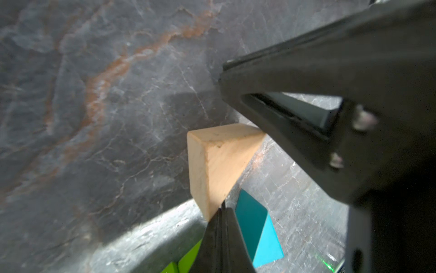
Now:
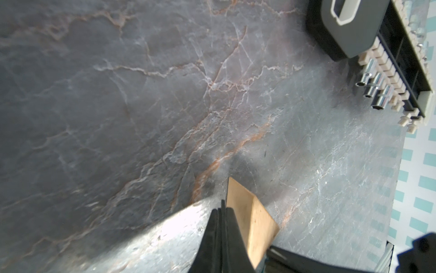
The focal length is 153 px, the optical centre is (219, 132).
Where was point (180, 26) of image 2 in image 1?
out of view
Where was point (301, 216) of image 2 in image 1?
[280, 157]
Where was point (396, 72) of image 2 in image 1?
out of view
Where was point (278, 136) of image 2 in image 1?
[232, 39]
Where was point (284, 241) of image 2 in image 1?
[258, 186]
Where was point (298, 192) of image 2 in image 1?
hidden
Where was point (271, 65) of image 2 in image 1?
out of view
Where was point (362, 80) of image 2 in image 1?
out of view
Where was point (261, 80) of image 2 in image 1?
out of view
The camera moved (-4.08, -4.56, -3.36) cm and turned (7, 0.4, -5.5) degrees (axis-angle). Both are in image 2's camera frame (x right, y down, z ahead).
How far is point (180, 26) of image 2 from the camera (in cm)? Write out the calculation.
Match in image 1: out of view, so can't triangulate
Depth ≈ 8.4 cm
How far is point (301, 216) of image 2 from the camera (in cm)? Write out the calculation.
Match in image 1: (280, 157)
Lens distortion: small, but non-square pixels can throw off triangulation
Depth ≈ 17.6 cm
